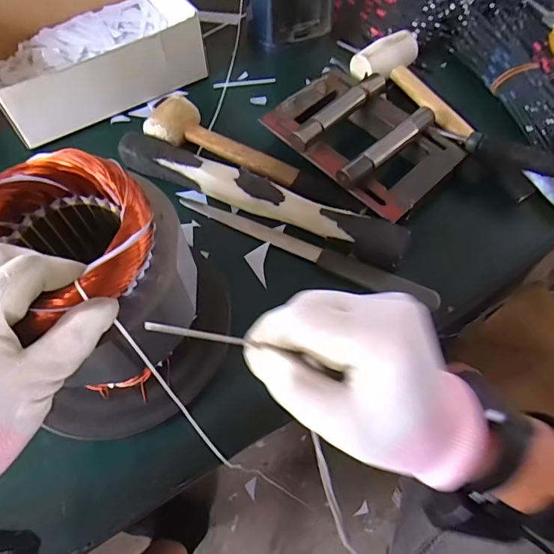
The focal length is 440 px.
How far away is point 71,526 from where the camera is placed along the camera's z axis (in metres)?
0.332

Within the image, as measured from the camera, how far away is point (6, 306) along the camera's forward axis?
228 millimetres

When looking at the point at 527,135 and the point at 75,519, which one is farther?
the point at 527,135

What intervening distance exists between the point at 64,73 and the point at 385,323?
18.32 inches

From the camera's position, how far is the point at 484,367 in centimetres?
102.2

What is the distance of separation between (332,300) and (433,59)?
1.669 ft

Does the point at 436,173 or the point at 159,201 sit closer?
the point at 159,201

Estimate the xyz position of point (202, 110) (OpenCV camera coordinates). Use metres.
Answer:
(-0.092, -0.206, 0.542)

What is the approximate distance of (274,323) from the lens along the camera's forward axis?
0.222 m

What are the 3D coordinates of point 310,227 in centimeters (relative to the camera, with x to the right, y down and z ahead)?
(3.3, -4.9, 43.7)

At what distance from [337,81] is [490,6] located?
271mm

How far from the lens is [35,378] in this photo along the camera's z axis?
0.229 metres

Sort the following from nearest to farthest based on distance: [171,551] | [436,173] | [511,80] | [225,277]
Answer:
[225,277]
[436,173]
[511,80]
[171,551]

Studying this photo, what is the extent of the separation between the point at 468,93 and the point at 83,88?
1.529 feet

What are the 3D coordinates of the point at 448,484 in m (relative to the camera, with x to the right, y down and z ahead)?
(0.089, 0.108, 0.228)

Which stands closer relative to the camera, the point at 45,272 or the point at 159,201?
the point at 45,272

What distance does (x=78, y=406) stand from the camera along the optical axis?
359mm

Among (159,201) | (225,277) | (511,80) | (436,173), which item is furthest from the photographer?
(511,80)

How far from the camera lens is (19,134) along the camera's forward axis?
1.605ft

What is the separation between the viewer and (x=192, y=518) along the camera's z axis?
912mm

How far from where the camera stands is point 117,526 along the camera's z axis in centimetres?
33.8

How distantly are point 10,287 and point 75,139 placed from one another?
364mm

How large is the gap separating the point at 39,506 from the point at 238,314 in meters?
0.214
